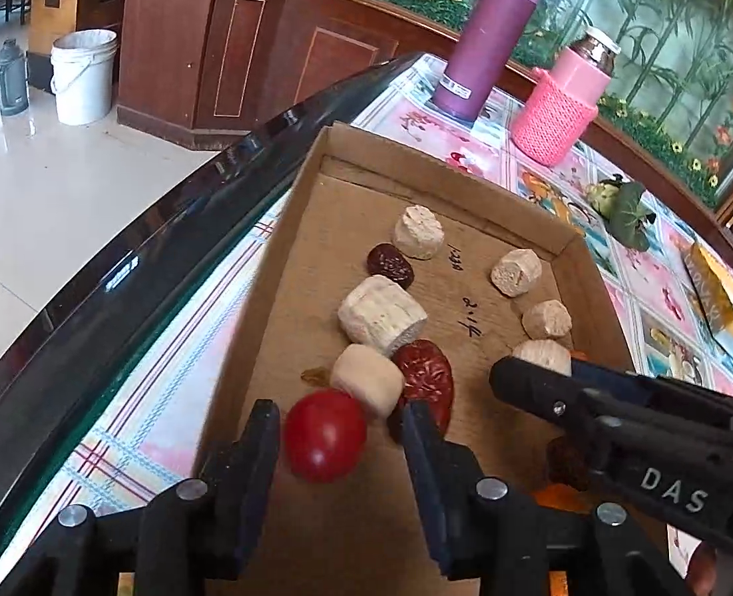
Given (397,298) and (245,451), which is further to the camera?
(397,298)

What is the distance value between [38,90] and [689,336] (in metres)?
2.56

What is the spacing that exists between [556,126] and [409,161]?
27.8cm

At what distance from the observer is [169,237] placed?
0.634ft

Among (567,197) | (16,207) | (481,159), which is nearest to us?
(481,159)

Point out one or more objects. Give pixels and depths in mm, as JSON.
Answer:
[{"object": "sugarcane chunk", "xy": [367, 378], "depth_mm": 147}, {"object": "cardboard tray", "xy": [407, 174], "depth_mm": 266}, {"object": "red cherry tomato", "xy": [324, 436], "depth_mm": 124}, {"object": "red date", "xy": [427, 378], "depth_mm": 159}]

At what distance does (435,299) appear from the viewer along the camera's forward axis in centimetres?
22.6

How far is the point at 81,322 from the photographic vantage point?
0.473 ft

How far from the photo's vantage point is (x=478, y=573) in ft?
0.21

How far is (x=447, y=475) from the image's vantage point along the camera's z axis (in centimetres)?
8.5

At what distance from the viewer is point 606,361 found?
224 mm

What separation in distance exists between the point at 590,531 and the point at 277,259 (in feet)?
0.52

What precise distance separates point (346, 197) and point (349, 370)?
14.3cm

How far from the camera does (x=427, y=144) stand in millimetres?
370

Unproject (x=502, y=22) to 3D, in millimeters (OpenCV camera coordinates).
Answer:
(157, -306, 364)

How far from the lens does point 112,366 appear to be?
0.14 m

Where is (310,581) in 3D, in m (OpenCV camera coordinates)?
(-0.018, 0.098, 0.116)

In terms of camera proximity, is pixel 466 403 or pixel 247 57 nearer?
pixel 466 403
